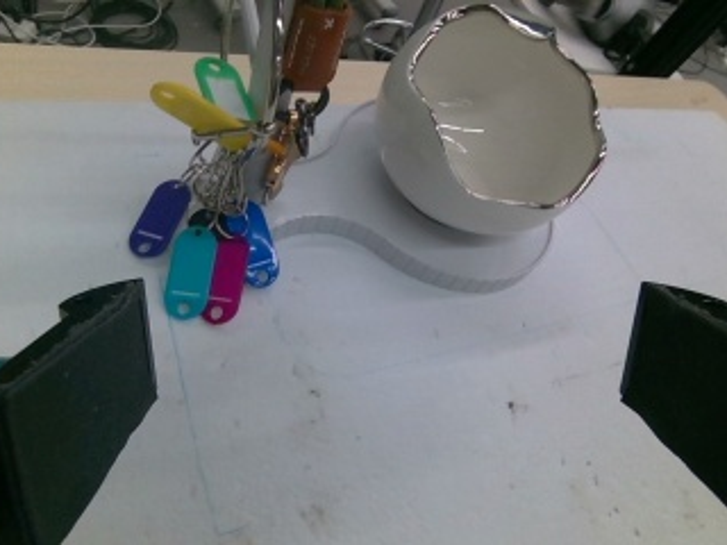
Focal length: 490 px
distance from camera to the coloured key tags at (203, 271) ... 9.7 inches
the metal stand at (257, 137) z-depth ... 8.6 inches
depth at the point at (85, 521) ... 7.4 inches
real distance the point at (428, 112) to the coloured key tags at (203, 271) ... 5.5 inches
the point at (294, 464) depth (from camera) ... 8.9 inches
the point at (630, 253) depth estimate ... 15.7 inches
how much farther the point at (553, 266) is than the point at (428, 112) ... 4.2 inches
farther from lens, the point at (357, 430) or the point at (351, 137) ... the point at (351, 137)
